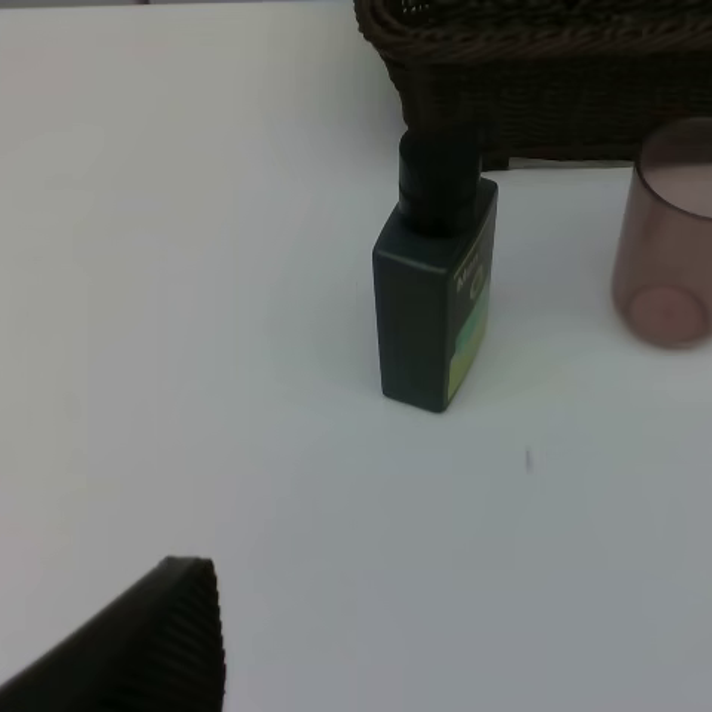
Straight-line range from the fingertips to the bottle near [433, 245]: 234 mm.
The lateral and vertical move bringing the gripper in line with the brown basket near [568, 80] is 55 mm to the right and 25 mm up.
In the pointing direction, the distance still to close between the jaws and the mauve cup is 310 mm.
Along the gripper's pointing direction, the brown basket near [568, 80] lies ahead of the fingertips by 387 mm.
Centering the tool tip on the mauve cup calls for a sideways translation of 113 mm to the right.
